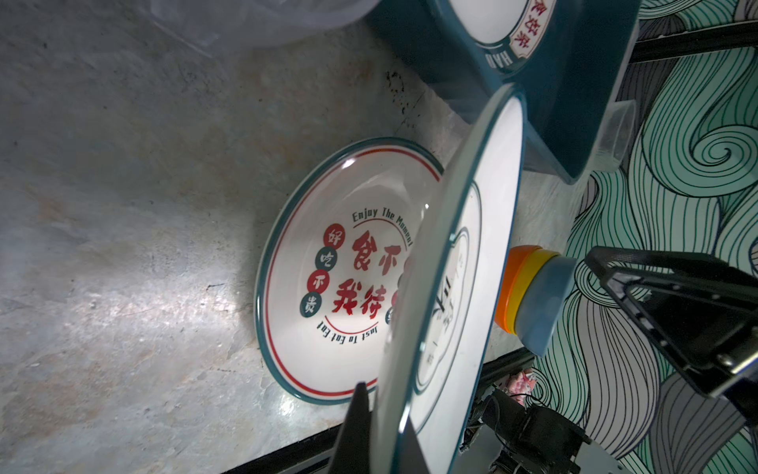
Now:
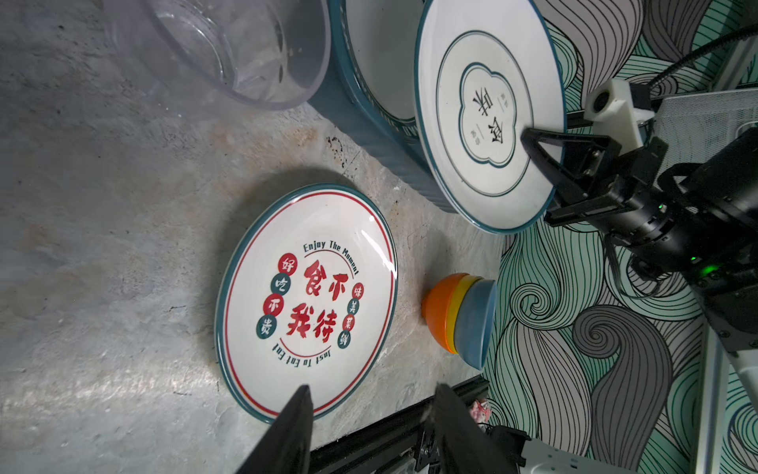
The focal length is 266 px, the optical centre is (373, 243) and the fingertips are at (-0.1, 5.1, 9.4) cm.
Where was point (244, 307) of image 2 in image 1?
[286, 284]
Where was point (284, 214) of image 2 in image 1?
[333, 177]
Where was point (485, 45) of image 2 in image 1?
out of view
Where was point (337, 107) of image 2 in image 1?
[408, 25]
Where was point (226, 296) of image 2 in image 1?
[266, 274]
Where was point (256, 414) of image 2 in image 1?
[296, 394]
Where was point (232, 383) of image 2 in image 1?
[273, 364]
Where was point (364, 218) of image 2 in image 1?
[425, 180]
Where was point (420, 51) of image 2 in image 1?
out of view
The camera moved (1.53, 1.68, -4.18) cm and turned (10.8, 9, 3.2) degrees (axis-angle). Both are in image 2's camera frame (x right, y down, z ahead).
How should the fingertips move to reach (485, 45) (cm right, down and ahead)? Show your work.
Same point in image 1: out of view, so can't triangulate
Depth by eye ≈ 22.9 cm
Right of the camera ≈ 9.7 cm
Down from the camera ≈ -16.0 cm
Offset = (right, down, depth) − fingertips = (9.7, -16.0, 22.9) − (-0.1, 5.1, 9.4) = (9.8, -21.1, 13.5) cm
Would the fingertips close on that exact spot? no
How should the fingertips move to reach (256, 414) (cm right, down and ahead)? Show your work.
Same point in image 1: (296, 394)
Lens distortion: small
Without the rotation = (296, 394) rotated by (-10.8, -9, -3.2) degrees = (245, 489)
Disparity in y = 489 − 414 = 75 px
Pixels from centre = 489 − 243 = 246 px
Depth = (focal length × move down − pixels from centre × move ahead) ÷ disparity = (266 × 1.68 − 246 × (-4.18)) ÷ 75 = (446.88 − (-1028.28)) ÷ 75 = 1475.16 ÷ 75 = 19.7 cm
Right of the camera ≈ -8.7 cm
Down from the camera ≈ 11.8 cm
Offset = (right, down, depth) − fingertips = (-8.7, 11.8, 19.7) − (-0.1, 5.1, 9.4) = (-8.6, 6.7, 10.3) cm
Would the fingertips close on that exact spot? no
